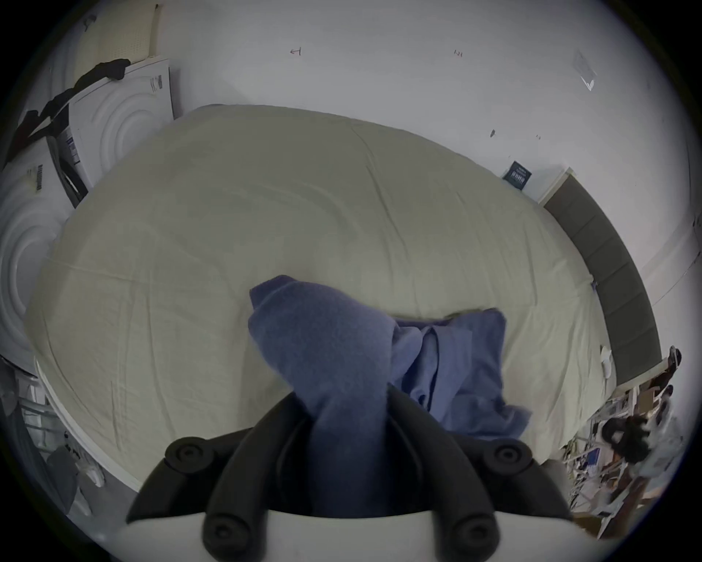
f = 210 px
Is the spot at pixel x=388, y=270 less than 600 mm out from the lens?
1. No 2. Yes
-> 2
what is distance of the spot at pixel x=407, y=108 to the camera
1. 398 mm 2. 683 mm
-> 2
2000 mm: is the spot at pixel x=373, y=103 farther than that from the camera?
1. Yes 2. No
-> 2
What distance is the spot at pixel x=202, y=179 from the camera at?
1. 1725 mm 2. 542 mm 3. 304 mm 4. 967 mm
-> 3
